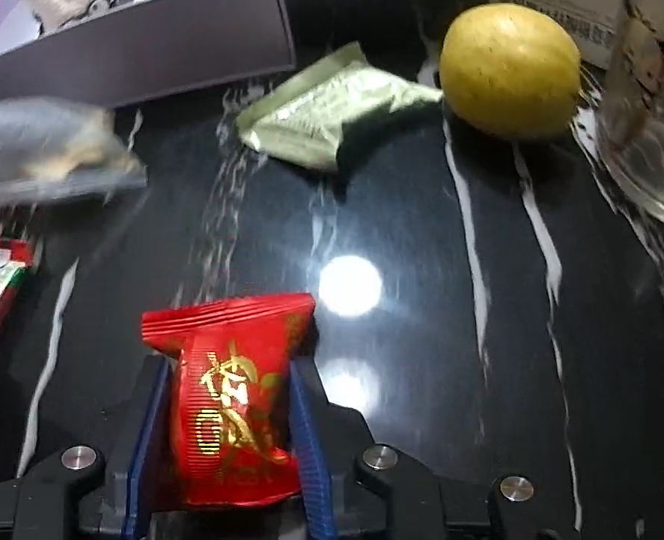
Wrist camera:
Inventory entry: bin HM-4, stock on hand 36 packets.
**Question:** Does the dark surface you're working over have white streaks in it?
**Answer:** Yes, white veins run across the dark surface.

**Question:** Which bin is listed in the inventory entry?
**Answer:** The entry lists bin HM-4.

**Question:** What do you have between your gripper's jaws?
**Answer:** A red packet with gold markings.

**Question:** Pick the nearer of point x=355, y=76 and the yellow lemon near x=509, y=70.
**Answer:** The yellow lemon near x=509, y=70.

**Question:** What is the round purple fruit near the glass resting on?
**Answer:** The fruit is yellow; it's on a dark, marbled surface.

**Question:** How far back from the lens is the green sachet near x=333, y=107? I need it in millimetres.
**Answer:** Roughly 183 millimetres.

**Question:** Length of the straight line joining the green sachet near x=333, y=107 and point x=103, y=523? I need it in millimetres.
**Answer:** Roughly 168 millimetres.

